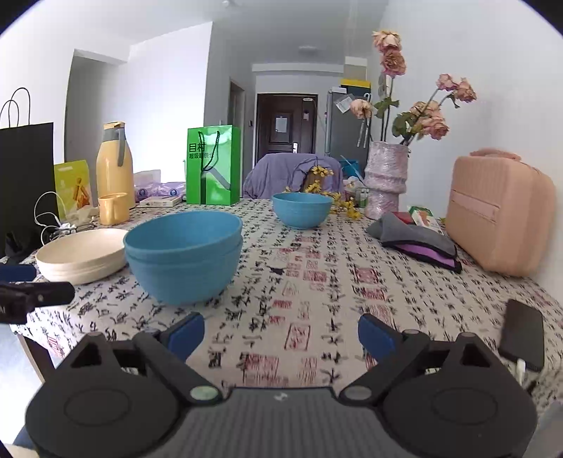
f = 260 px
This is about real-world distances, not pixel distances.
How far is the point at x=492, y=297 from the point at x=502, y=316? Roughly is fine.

The Euclidean distance from the point at x=492, y=297 to the point at x=502, y=316 measures 6 cm.

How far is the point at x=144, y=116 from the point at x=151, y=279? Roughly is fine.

The Euclidean distance from the point at x=144, y=116 to the point at x=151, y=279 measures 347 cm.

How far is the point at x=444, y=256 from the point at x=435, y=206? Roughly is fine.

The Euclidean distance from the point at x=444, y=256 to the point at x=435, y=206 measures 76 cm.

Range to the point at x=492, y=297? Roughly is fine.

The camera sees the point at x=492, y=297 at a depth of 33 cm.

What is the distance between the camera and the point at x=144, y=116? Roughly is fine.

The point at x=144, y=116 appears at a camera distance of 270 cm.

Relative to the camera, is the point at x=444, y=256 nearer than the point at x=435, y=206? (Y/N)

Y

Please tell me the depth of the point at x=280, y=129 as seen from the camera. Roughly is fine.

The depth of the point at x=280, y=129 is 462 cm.

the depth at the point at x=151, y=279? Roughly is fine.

The point at x=151, y=279 is at a depth of 24 cm.

